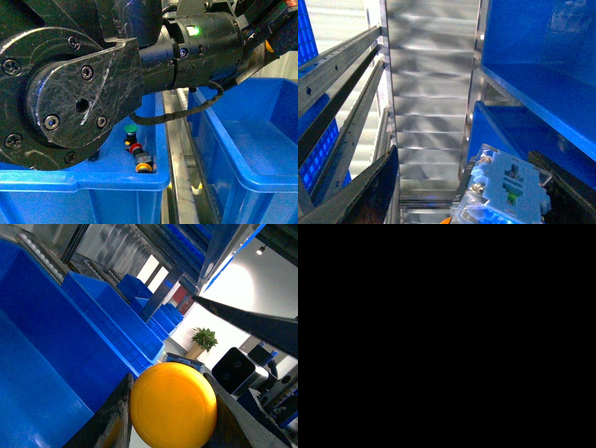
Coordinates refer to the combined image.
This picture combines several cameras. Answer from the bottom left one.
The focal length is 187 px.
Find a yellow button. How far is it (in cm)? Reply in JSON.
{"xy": [173, 405], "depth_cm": 7.8}
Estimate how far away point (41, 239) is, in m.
1.099
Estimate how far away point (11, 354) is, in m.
0.442
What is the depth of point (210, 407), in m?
0.078
